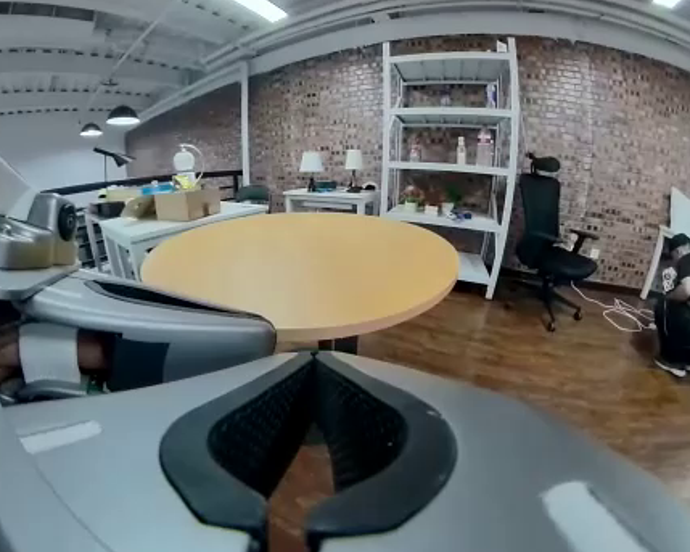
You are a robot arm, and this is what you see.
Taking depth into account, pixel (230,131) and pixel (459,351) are 389cm apart.
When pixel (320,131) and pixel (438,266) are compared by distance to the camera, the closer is pixel (438,266).
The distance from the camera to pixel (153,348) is 8cm.
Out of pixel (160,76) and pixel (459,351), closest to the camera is pixel (459,351).
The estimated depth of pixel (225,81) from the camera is 268cm.
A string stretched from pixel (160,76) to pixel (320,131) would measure 329cm.
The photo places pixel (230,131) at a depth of 300cm.
